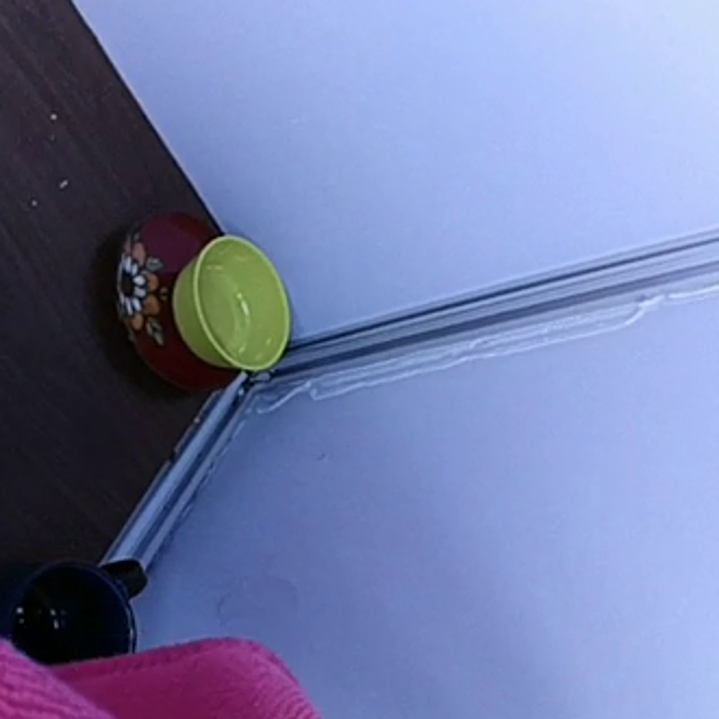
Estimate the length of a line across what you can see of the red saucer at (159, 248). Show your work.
Actual span ~ 14.3 cm
Edges: (161, 216), (182, 386)
Apparent span = sqrt((182 - 161)**2 + (386 - 216)**2) = 171 px
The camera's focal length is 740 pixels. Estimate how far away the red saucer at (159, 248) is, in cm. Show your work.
Distance = focal length * actual span / apparent span = 740 * 14.3 / 171 = 61.9 cm
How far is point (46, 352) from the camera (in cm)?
49.5
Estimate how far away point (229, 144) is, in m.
0.61
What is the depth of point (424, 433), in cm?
54.6
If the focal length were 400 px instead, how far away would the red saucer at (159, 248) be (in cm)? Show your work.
Distance = focal length * actual span / apparent span = 400 * 14.3 / 171 = 33.5 cm
